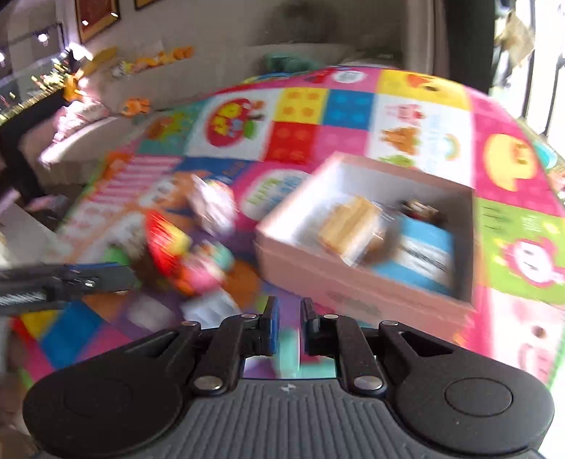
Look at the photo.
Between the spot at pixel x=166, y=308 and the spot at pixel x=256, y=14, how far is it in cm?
Approximately 146cm.
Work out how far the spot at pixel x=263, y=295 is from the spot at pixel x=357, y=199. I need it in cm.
Approximately 14cm.
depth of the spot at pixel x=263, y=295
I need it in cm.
Approximately 27cm.
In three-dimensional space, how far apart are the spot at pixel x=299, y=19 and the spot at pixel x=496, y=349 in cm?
Approximately 139cm.
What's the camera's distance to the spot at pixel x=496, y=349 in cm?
Approximately 19cm.
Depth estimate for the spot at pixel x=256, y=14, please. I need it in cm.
Approximately 108cm.
